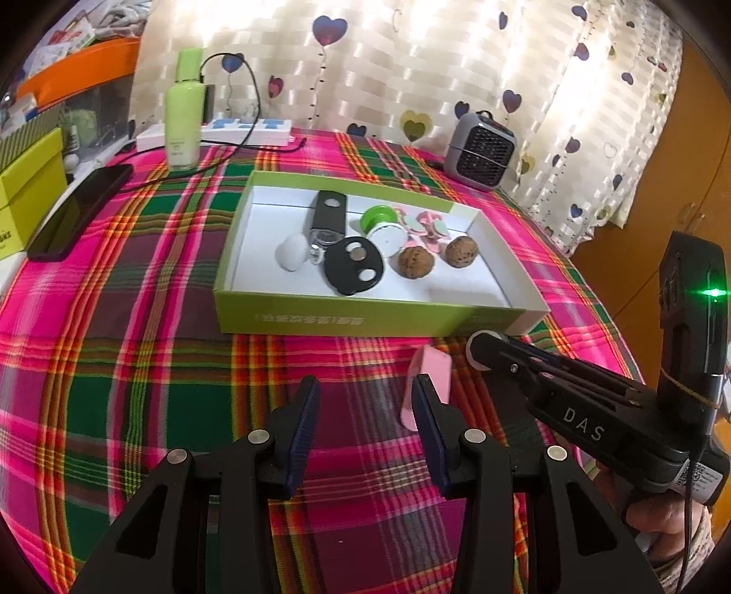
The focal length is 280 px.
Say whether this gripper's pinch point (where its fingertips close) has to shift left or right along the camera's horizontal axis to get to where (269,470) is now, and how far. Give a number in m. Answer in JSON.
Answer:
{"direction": "left", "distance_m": 0.027}

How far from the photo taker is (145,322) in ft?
0.442

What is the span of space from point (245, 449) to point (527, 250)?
39.9 centimetres

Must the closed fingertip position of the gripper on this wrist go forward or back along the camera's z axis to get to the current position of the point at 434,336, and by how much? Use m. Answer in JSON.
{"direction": "forward", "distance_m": 0.057}

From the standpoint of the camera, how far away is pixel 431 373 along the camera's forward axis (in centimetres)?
14.4

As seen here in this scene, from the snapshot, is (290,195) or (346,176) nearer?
(290,195)

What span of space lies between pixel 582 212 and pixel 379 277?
0.926 meters

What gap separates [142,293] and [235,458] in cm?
14.9

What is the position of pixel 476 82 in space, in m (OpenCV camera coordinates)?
(0.243, -0.497, 0.427)

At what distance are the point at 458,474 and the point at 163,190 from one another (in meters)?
0.332

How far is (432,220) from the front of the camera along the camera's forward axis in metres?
0.257

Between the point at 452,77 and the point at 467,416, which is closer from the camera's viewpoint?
the point at 467,416

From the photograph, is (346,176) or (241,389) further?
(346,176)

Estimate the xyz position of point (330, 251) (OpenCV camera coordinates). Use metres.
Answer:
(-0.025, -0.042, 0.196)

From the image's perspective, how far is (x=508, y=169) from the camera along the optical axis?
1.919ft

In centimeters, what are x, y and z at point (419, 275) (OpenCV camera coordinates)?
(4.2, -2.7, 21.2)

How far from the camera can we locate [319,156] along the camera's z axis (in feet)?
1.151

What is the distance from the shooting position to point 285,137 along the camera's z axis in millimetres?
342

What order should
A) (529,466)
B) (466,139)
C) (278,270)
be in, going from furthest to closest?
(466,139) > (278,270) > (529,466)

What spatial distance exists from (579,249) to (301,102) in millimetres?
1037

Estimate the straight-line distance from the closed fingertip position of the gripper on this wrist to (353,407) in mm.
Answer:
22

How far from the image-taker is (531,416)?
0.168 metres

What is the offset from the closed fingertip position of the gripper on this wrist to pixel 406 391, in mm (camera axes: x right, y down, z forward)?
(24, 12, 27)

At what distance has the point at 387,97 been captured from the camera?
448 millimetres

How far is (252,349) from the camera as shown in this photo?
148 millimetres

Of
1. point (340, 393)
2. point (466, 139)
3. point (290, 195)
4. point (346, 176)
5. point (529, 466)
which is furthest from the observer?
point (466, 139)

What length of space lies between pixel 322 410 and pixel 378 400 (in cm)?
3.2
